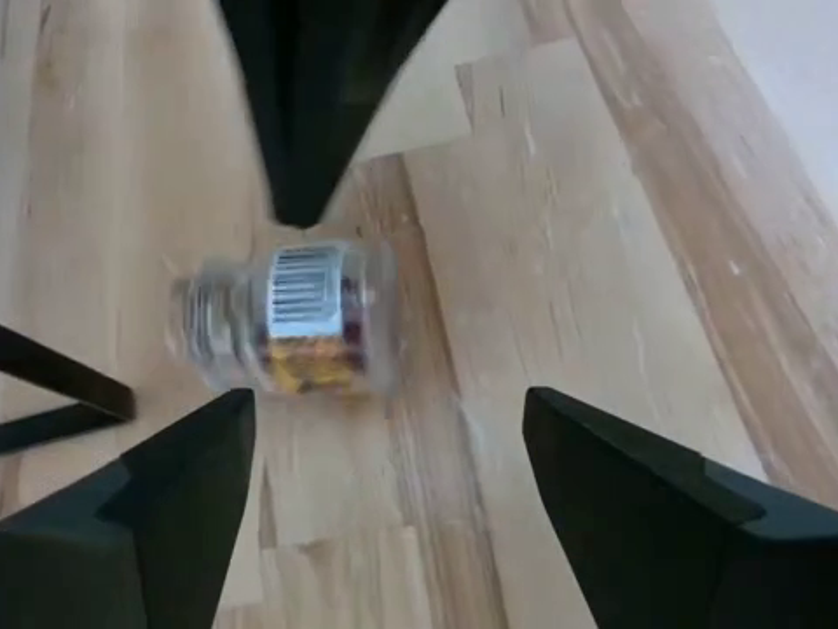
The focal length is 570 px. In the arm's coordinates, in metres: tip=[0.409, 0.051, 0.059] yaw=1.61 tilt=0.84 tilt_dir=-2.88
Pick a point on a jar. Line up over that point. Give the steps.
Jar: at (285, 325)
Spot straight below the gripper: (431, 472)
Error right in the image ≈ -0.028 m
Error up in the image ≈ 0.028 m
Image right, in the arm's axes = (cos(yaw), sin(yaw)) = (cos(1.61), sin(1.61)) = (-0.039, 0.999)
Image up, in the arm's axes = (-sin(yaw), cos(yaw)) = (-0.999, -0.039)
Move = error right · image right + error up · image up = -0.028 · (-0.039, 0.999) + 0.028 · (-0.999, -0.039) = (-0.027, -0.029) m
Goal = tip + move = (0.409, 0.051) + (-0.027, -0.029) = (0.382, 0.022) m
Distance to move = √((-0.027)² + (-0.029)²) = 0.040 m
Already lined up (within 0.02 m)? 0.040 ≥ 0.02, so no
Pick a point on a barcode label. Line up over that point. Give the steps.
Barcode label: at (304, 278)
Spot straight below the gripper: (431, 472)
Error right in the image ≈ -0.022 m
Error up in the image ≈ 0.039 m
Image right, in the arm's axes = (cos(yaw), sin(yaw)) = (cos(1.61), sin(1.61)) = (-0.039, 0.999)
Image up, in the arm's axes = (-sin(yaw), cos(yaw)) = (-0.999, -0.039)
Move = error right · image right + error up · image up = -0.022 · (-0.039, 0.999) + 0.039 · (-0.999, -0.039) = (-0.038, -0.023) m
Goal = tip + move = (0.409, 0.051) + (-0.038, -0.023) = (0.371, 0.028) m
Distance to move = √((-0.038)² + (-0.023)²) = 0.044 m
Already lined up (within 0.02 m)? 0.044 ≥ 0.02, so no
